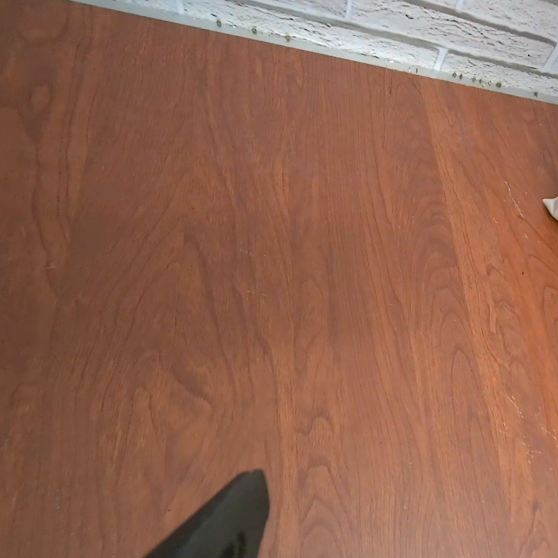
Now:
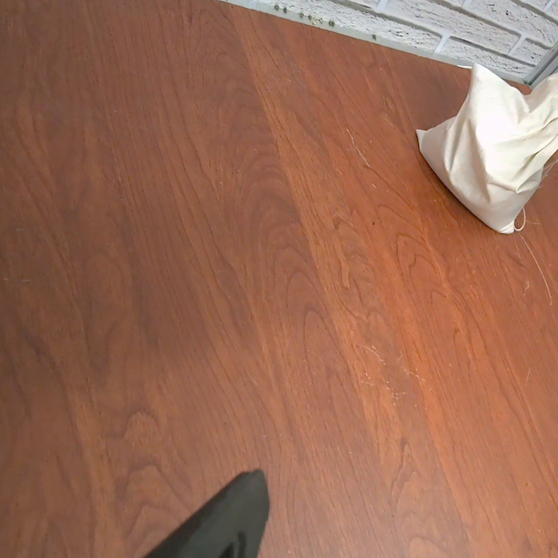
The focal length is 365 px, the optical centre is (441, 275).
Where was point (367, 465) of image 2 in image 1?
[497, 520]
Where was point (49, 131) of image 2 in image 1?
[291, 182]
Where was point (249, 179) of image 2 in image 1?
[420, 224]
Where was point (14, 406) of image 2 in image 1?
[246, 391]
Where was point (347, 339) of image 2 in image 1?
[489, 385]
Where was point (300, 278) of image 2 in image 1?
[453, 318]
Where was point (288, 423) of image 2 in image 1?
[431, 456]
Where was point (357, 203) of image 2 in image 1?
[509, 252]
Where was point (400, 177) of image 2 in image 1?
[551, 229]
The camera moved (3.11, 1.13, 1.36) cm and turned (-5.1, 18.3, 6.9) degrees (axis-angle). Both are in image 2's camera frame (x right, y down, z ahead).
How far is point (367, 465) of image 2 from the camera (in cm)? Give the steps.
Same point in image 1: (497, 520)
Lens distortion: small, but non-square pixels can throw off triangulation
Depth ≈ 31.8 cm
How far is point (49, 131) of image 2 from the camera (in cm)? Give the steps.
Same point in image 1: (291, 182)
Lens distortion: small, but non-square pixels can throw off triangulation
Depth ≈ 28.0 cm
